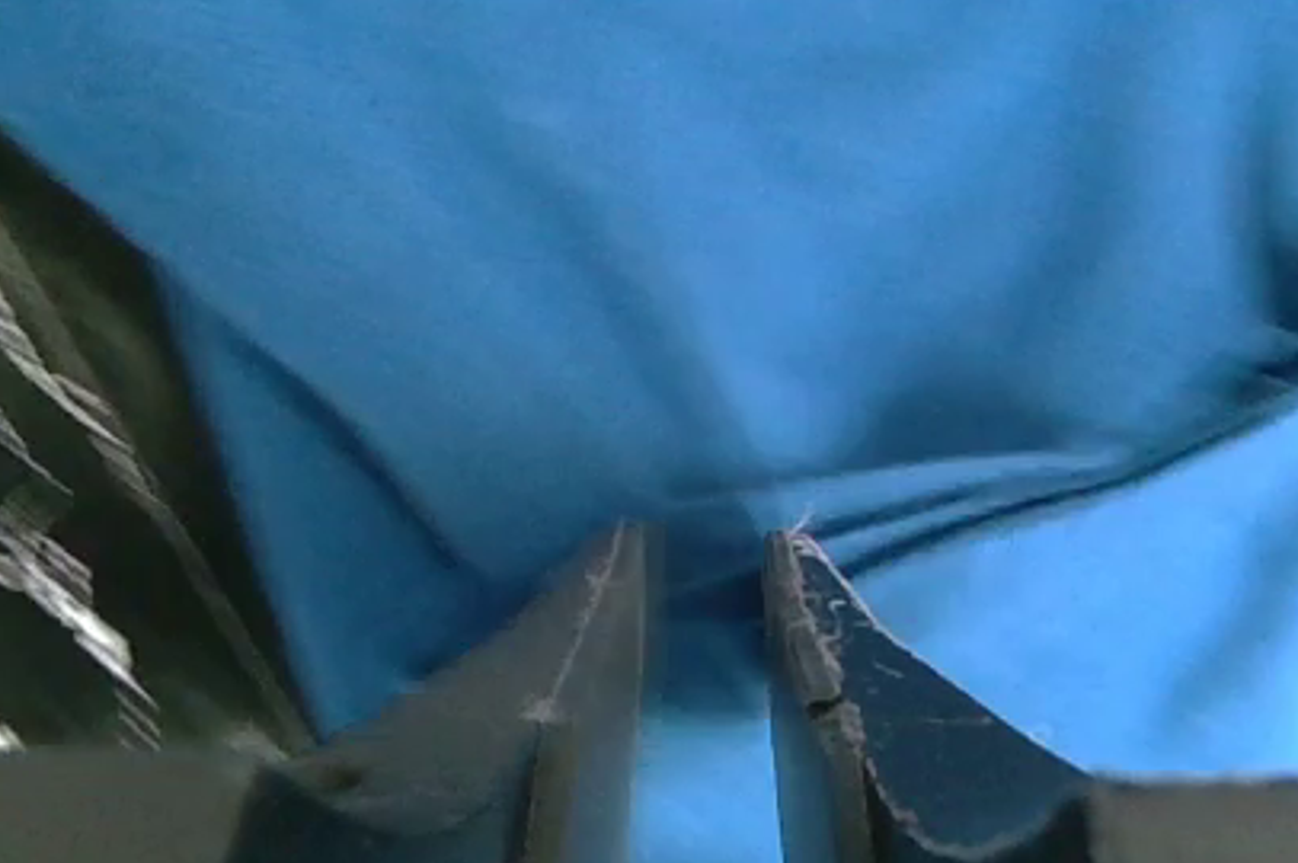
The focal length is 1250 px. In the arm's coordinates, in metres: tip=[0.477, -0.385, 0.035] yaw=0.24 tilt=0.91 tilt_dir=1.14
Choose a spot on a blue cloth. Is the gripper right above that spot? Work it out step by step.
Blue cloth: at (730, 81)
Where the gripper would land: (689, 554)
Error right in the image ≈ 0.004 m
Error up in the image ≈ 0.056 m
Image right, in the arm's axes = (cos(yaw), sin(yaw)) = (cos(0.24), sin(0.24)) = (0.971, 0.238)
Image up, in the arm's axes = (-sin(yaw), cos(yaw)) = (-0.238, 0.971)
Move = error right * image right + error up * image up = 0.004 * (0.971, 0.238) + 0.056 * (-0.238, 0.971) = (-0.009, 0.055) m
Goal = tip + move = (0.477, -0.385) + (-0.009, 0.055) = (0.468, -0.330) m
Distance to move = sqrt((-0.009)^2 + 0.055^2) = 0.056 m
Lined up (within 0.02 m)? 0.056 >= 0.02, so no
